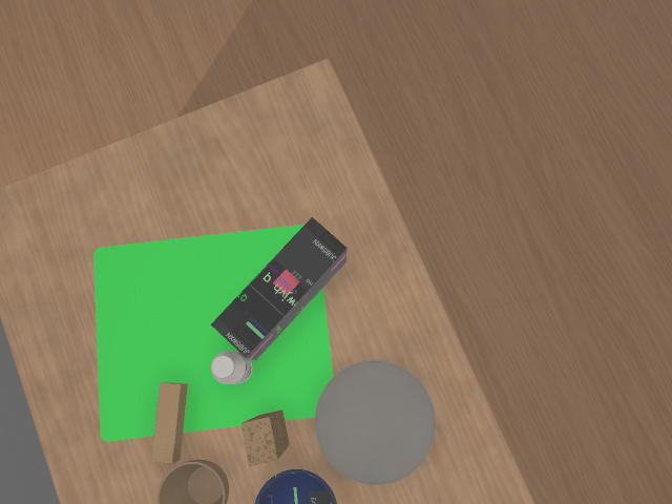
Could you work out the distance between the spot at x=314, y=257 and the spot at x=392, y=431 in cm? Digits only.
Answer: 29.8
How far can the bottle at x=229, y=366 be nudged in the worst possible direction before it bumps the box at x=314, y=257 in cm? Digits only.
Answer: 0.5
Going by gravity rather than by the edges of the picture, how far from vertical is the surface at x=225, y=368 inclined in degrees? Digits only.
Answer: 89
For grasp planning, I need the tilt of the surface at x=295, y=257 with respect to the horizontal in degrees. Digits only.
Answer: 0
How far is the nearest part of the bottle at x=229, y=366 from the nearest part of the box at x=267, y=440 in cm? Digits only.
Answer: 5.6
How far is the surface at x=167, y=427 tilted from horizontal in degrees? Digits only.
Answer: 0
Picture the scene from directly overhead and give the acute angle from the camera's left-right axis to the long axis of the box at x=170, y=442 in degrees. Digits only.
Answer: 87
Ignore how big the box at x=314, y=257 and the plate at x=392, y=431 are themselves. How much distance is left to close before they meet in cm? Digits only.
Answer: 10.7
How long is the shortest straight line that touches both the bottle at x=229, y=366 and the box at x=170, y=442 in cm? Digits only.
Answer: 5.7
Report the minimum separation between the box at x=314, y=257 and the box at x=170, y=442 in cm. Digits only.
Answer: 9.8
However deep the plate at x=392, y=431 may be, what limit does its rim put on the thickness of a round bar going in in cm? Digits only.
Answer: 18.2
